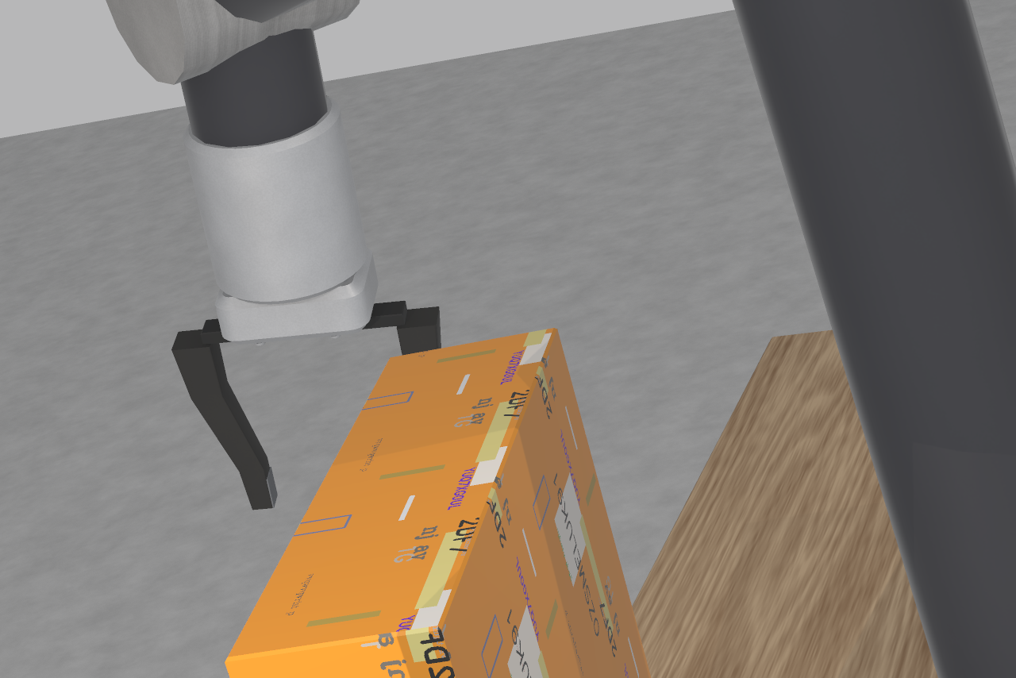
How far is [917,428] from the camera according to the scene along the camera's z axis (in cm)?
62.1

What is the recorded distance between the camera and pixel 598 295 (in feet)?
12.347

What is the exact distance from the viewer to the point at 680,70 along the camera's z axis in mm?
4955

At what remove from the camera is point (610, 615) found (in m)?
0.695

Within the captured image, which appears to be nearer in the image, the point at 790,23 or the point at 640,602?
the point at 790,23

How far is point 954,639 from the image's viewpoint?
2.108 ft

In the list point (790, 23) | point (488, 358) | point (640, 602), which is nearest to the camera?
point (790, 23)

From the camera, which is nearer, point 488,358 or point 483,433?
point 483,433

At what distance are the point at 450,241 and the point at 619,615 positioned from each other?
354.8 centimetres

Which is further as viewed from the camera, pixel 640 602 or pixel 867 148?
pixel 640 602

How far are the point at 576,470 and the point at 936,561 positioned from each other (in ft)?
0.366

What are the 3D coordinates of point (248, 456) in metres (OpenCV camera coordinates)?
(-0.120, 0.054, 1.070)

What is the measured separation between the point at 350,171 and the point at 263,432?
260.6 centimetres

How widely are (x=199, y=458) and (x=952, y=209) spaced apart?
9.870 feet

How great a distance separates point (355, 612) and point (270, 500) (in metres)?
0.540

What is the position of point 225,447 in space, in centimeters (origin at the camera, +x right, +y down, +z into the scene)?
(-13.0, 5.0, 106.8)

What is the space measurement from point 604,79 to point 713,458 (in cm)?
381.9

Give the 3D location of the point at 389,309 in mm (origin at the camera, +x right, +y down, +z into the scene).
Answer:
(-53, -13, 1032)

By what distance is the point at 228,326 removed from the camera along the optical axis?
3.330 ft

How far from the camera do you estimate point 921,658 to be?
40.41 inches

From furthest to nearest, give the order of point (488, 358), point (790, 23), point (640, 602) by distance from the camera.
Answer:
point (640, 602) → point (488, 358) → point (790, 23)

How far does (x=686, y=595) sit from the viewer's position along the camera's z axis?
1139mm

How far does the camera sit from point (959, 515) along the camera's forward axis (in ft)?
2.048
